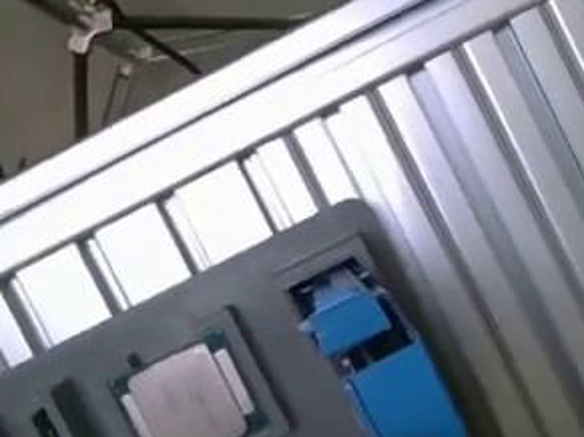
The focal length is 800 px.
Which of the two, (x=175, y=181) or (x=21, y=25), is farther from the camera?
(x=21, y=25)

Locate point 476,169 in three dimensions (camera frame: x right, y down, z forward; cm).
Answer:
(7.8, -2.1, 33.6)

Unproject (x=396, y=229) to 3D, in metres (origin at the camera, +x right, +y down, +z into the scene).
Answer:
(0.044, 0.005, 0.336)

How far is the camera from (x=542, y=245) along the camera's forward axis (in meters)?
0.33

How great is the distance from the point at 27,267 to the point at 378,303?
18.9 cm

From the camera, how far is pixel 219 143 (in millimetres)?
340

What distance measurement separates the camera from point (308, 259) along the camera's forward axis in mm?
324

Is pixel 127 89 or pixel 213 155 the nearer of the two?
pixel 213 155

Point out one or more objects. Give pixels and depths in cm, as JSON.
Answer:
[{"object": "disk", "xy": [396, 395], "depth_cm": 18.4}, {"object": "chip", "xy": [187, 403], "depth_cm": 32.1}]

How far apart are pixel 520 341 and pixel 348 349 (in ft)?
0.51

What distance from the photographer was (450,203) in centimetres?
33.6

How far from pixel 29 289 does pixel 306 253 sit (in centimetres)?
12.2

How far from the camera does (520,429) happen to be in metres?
0.33

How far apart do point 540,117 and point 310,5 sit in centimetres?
83.4

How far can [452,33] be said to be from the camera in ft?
1.10

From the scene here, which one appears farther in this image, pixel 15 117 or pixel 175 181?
pixel 15 117

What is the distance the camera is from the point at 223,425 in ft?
1.06

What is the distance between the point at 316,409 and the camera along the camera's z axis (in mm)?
328
